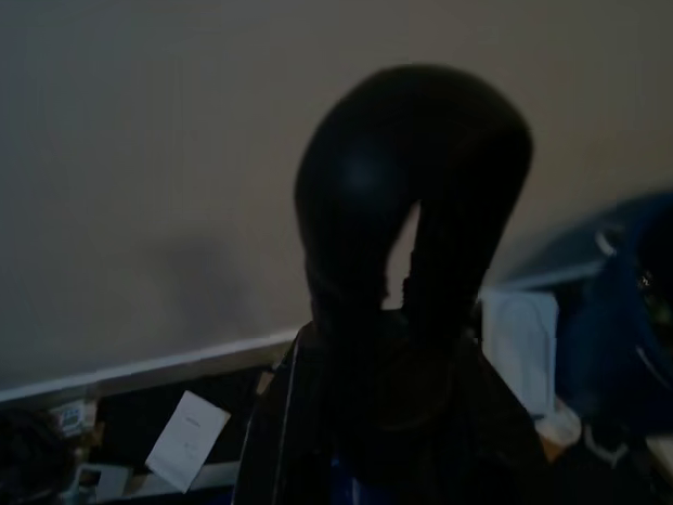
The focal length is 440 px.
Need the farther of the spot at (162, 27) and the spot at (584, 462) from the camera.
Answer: spot at (584, 462)
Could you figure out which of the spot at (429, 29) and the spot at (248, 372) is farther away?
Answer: spot at (248, 372)
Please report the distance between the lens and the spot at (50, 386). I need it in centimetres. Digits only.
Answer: 69.1
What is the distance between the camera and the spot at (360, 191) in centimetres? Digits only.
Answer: 6.1
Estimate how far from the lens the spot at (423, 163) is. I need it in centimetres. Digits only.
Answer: 6.1
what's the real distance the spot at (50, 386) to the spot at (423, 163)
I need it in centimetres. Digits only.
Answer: 81.1
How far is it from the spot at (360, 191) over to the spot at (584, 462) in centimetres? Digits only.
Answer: 72.1
